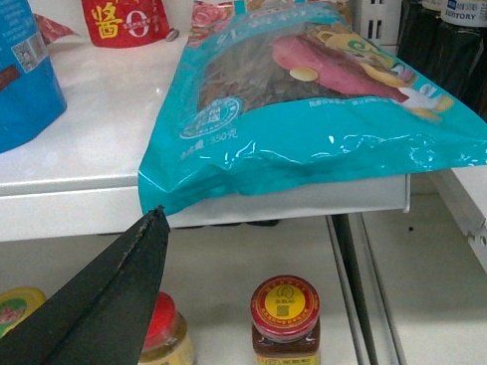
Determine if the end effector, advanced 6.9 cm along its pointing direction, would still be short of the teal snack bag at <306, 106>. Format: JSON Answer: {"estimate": true}
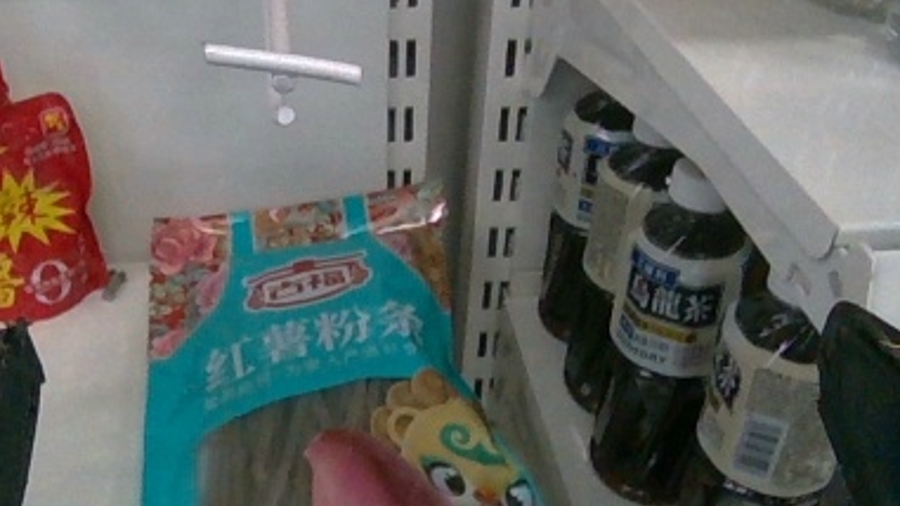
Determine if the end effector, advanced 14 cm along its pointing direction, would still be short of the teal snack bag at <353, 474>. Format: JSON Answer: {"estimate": true}
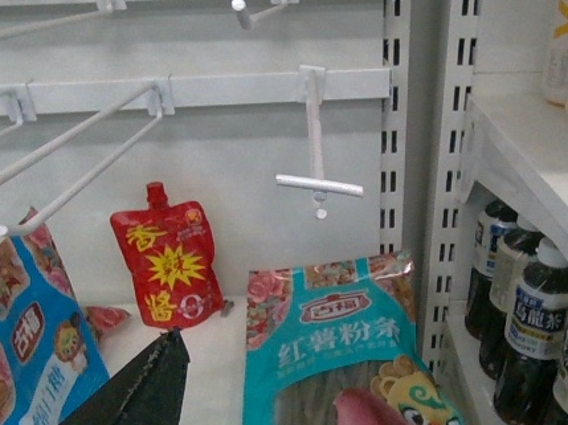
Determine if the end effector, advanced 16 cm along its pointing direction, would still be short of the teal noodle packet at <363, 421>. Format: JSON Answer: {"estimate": true}
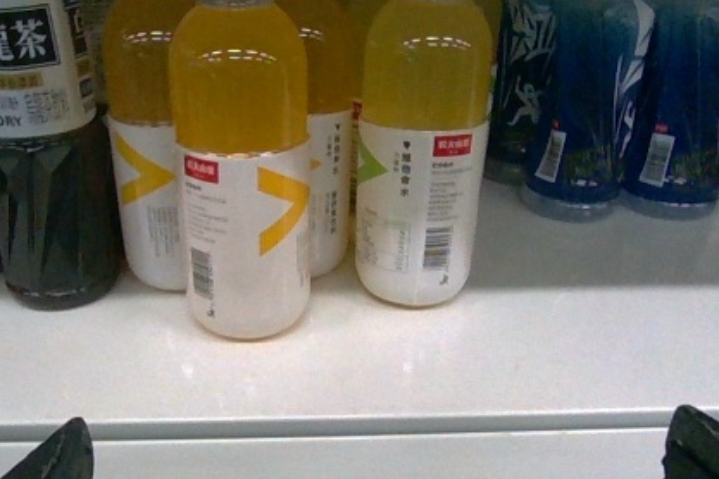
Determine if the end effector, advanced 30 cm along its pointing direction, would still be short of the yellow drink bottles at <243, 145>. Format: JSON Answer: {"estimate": false}
